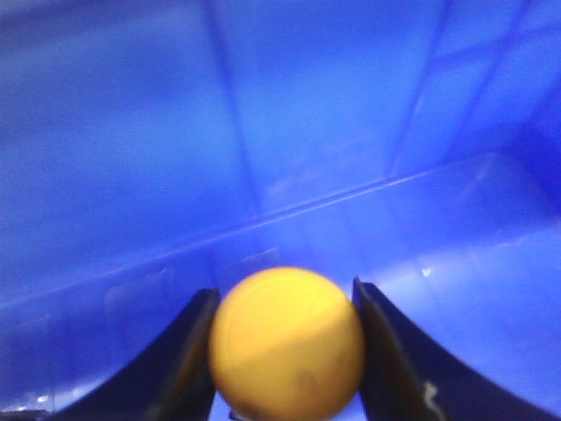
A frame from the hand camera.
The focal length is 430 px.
[INFO] camera range to point (345, 329) (metres): 0.10
[INFO] nearer the camera, point (208, 213) or point (222, 25): point (222, 25)
[INFO] more distant: point (527, 381) or point (513, 208): point (513, 208)
